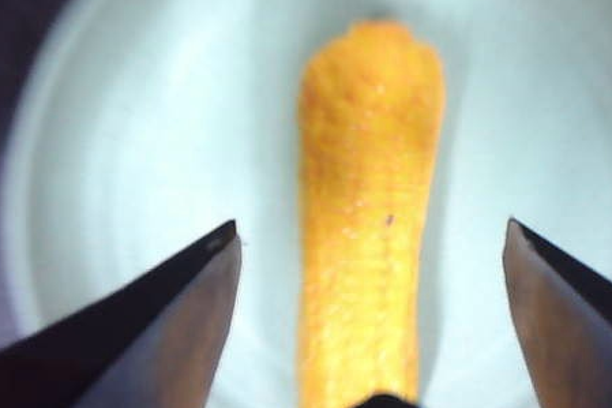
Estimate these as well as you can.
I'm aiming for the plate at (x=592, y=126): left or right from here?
Right.
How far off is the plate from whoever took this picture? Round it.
19 cm.
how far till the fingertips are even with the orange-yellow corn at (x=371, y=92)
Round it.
3 cm.
